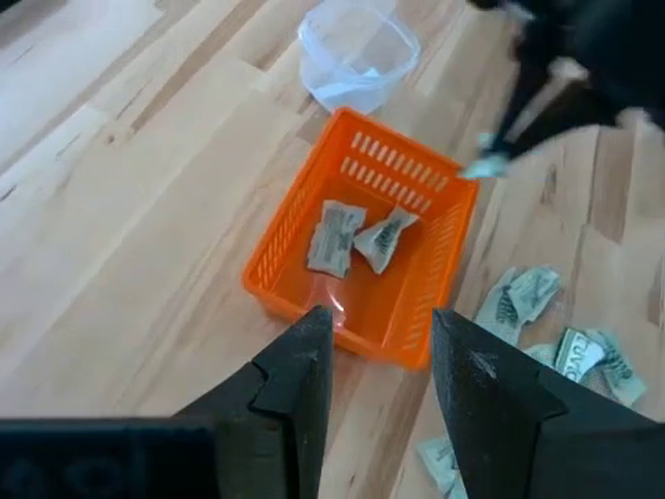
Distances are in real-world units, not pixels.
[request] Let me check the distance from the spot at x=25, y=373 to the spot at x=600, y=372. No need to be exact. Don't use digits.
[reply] thirty-eight centimetres
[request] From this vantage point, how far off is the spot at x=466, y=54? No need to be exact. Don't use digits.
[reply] forty-six centimetres
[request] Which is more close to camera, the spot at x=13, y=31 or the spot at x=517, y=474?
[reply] the spot at x=517, y=474
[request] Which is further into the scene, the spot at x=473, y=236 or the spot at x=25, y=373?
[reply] the spot at x=473, y=236
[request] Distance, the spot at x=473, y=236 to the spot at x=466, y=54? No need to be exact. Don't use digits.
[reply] twenty-two centimetres
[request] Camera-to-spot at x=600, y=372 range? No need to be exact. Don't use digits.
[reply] thirty-three centimetres
